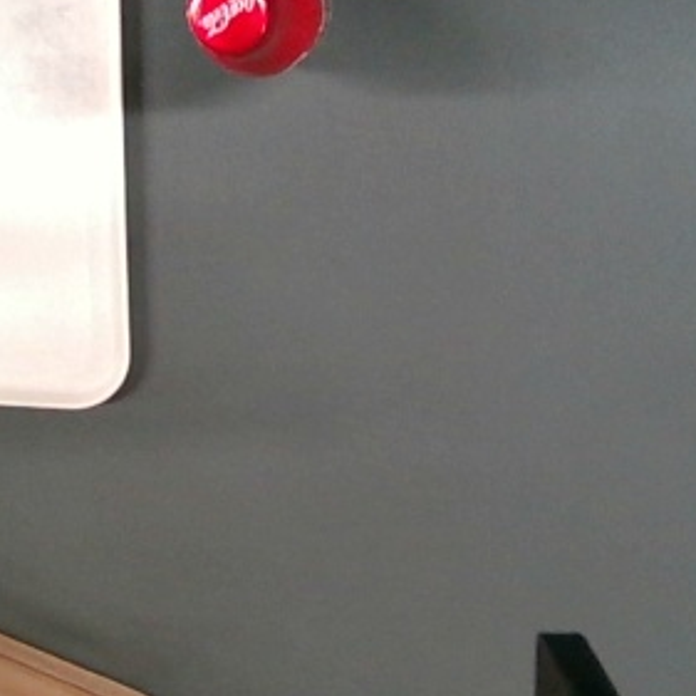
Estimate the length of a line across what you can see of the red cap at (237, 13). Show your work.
True size ≈ 2.6 cm
Opposite edges: (187, 13), (268, 13)
Size in the image = 268 - 187 = 81 px
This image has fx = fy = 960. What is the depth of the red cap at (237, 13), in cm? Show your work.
Depth = focal length × true size / size in the image = 960 × 2.6 / 81 = 30.8 cm
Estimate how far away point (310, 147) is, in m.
0.488
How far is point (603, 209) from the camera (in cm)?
49.1
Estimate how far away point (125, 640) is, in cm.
58.5
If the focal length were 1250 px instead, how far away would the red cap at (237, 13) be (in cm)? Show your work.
Depth = focal length × true size / size in the image = 1250 × 2.6 / 81 = 40.1 cm
